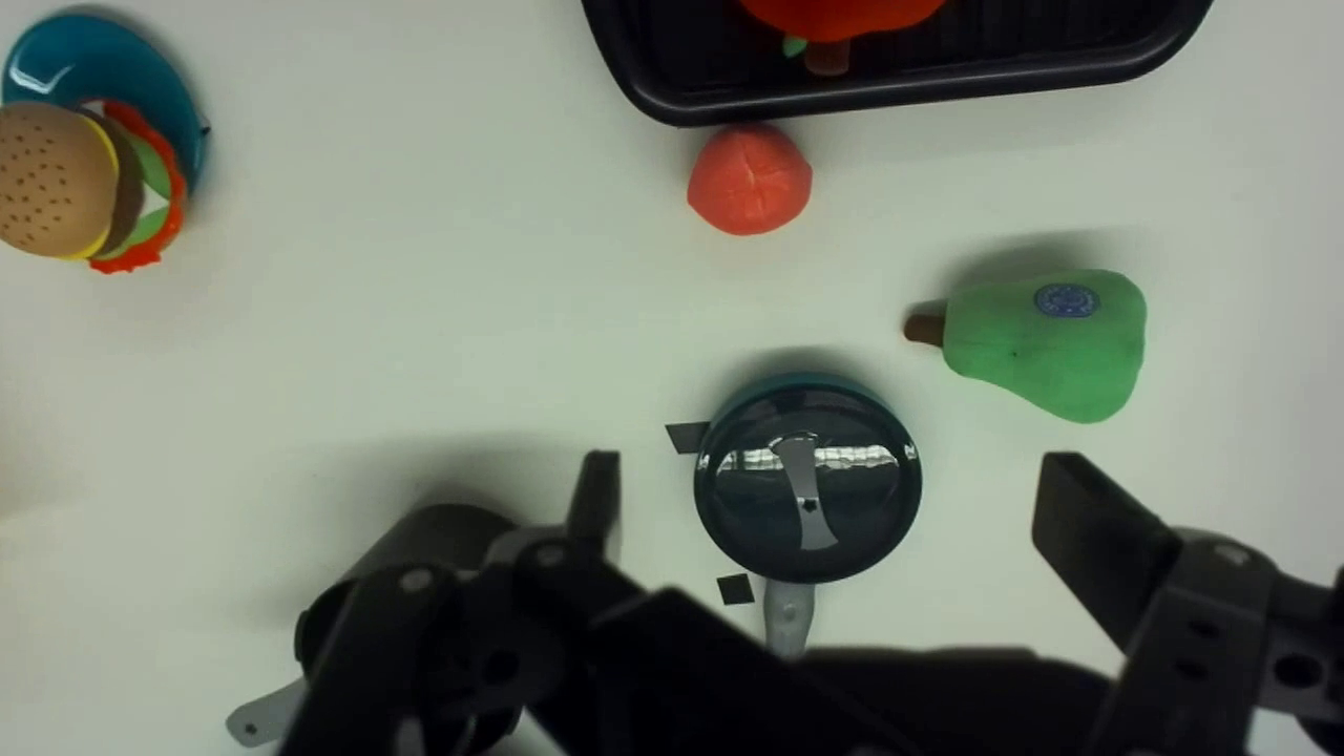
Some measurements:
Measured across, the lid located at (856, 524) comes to 114 mm.
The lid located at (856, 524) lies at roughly 386 mm from the camera.
